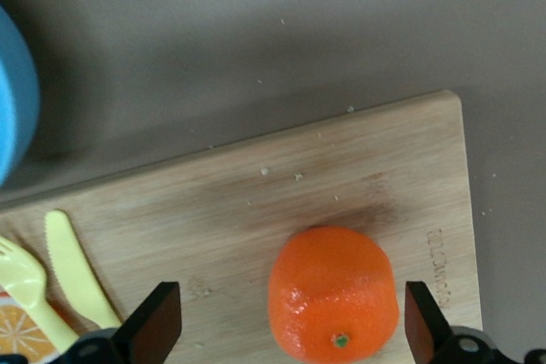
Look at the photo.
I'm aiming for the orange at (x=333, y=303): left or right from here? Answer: right
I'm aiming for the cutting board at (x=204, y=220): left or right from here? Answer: left
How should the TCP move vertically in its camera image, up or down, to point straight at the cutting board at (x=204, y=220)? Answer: up
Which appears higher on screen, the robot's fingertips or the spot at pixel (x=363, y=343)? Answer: the robot's fingertips
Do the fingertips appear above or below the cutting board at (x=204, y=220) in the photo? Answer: below
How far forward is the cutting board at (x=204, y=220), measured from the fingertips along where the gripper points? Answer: 5.8 centimeters
